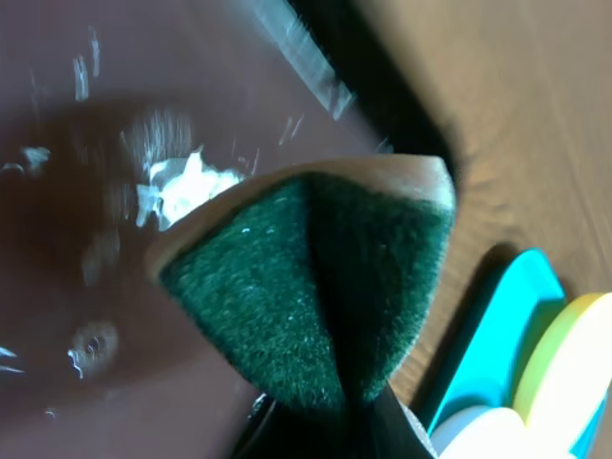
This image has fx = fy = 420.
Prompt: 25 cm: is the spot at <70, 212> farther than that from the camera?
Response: No.

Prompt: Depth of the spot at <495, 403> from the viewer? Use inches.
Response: Approximately 13.5 in.

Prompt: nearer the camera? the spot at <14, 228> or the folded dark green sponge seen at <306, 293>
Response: Closer: the folded dark green sponge seen at <306, 293>

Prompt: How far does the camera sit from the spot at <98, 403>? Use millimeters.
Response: I'd estimate 141 mm.

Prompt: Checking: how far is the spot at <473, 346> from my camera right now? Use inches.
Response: 11.7 in.

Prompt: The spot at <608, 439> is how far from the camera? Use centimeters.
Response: Around 67.2 cm.

